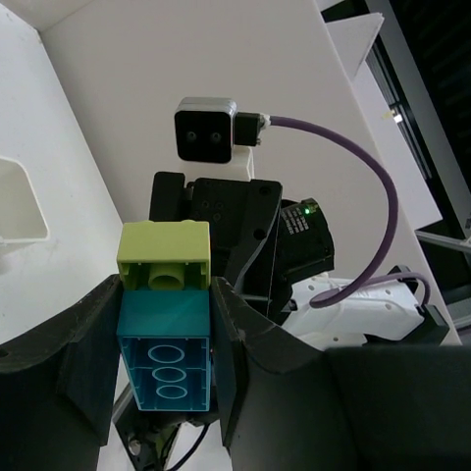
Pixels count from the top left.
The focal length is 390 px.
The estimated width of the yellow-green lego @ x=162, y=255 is 1.2 inches.
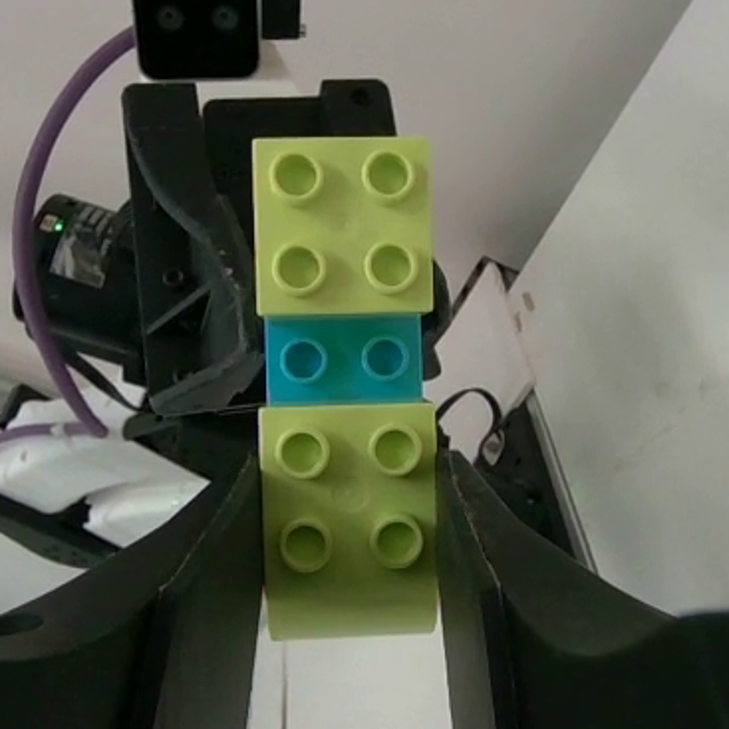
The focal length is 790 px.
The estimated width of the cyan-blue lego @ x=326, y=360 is 0.6 inches.
